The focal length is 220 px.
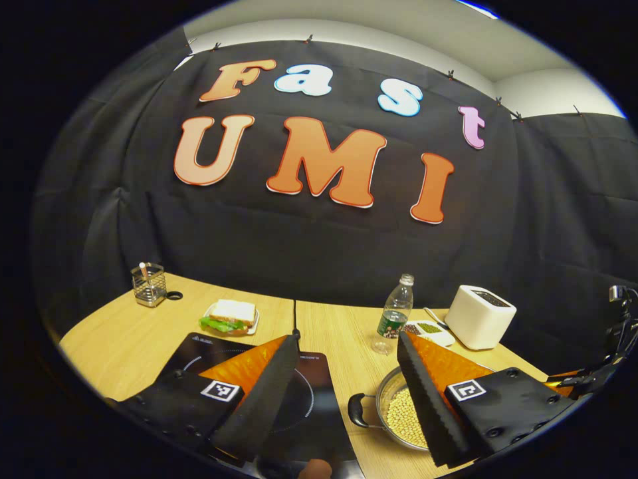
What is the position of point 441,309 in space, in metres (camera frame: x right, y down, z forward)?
(0.441, 0.293, 0.643)

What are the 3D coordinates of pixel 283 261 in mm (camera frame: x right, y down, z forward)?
(-115, 78, 673)

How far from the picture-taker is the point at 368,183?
2.079 feet

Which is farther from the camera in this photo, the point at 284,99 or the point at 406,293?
the point at 284,99

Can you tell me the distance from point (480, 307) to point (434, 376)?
475 millimetres

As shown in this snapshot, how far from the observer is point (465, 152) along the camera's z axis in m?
0.63

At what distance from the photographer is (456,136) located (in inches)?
24.41

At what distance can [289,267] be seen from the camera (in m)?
0.68

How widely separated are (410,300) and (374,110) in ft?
2.29

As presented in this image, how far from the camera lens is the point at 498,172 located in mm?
644

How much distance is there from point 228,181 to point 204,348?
1.748 feet

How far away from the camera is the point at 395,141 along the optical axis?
24.31 inches

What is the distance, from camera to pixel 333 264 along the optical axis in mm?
681

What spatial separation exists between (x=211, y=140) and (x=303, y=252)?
0.55 m

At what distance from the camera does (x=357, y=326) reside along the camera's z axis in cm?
51.8

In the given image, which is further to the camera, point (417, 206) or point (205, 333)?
point (417, 206)

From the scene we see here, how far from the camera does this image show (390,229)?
66.5 cm

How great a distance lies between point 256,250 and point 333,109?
23.45 inches

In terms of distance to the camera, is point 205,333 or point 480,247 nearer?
point 205,333

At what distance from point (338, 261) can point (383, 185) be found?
315 mm

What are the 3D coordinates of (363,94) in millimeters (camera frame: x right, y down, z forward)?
(146, -611, 598)
